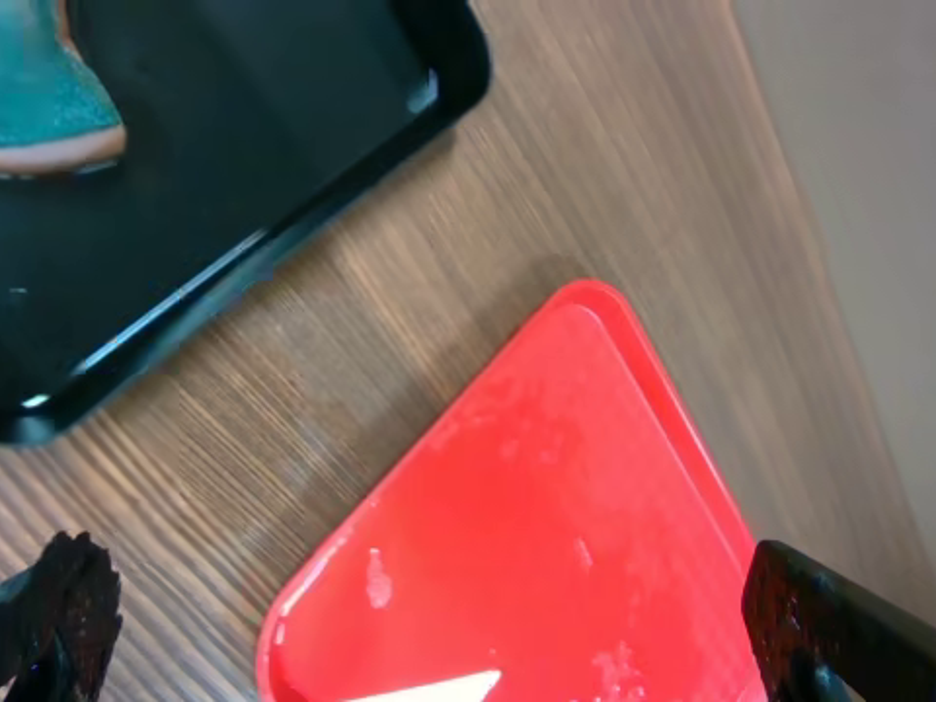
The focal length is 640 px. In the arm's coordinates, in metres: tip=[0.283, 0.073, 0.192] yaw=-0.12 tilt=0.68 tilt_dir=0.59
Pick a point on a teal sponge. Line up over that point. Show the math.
Teal sponge: at (0, 98)
Spot straight below the gripper: (173, 416)
Gap right in the picture ~ -0.060 m
Gap up in the picture ~ 0.112 m
Picture right, in the arm's axes = (cos(yaw), sin(yaw)) = (cos(-0.12), sin(-0.12)) = (0.993, -0.120)
Picture up, in the arm's axes = (-sin(yaw), cos(yaw)) = (0.120, 0.993)
Move = gap right * picture right + gap up * picture up = -0.060 * (0.993, -0.120) + 0.112 * (0.120, 0.993) = (-0.046, 0.118) m
Target = tip + move = (0.283, 0.073) + (-0.046, 0.118) = (0.237, 0.191) m
Length of the move = sqrt((-0.046)**2 + 0.118**2) = 0.127 m
Already lined up (within 0.02 m)? 0.127 >= 0.02, so no
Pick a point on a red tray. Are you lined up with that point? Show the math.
Red tray: at (546, 509)
Spot straight below the gripper: (173, 416)
Gap right in the picture ~ 0.214 m
Gap up in the picture ~ -0.070 m
Picture right, in the arm's axes = (cos(yaw), sin(yaw)) = (cos(-0.12), sin(-0.12)) = (0.993, -0.120)
Picture up, in the arm's axes = (-sin(yaw), cos(yaw)) = (0.120, 0.993)
Move = gap right * picture right + gap up * picture up = 0.214 * (0.993, -0.120) + (-0.070) * (0.120, 0.993) = (0.204, -0.095) m
Target = tip + move = (0.283, 0.073) + (0.204, -0.095) = (0.487, -0.022) m
Length of the move = sqrt(0.204**2 + (-0.095)**2) = 0.225 m
Lined up (within 0.02 m)? 0.225 >= 0.02, so no
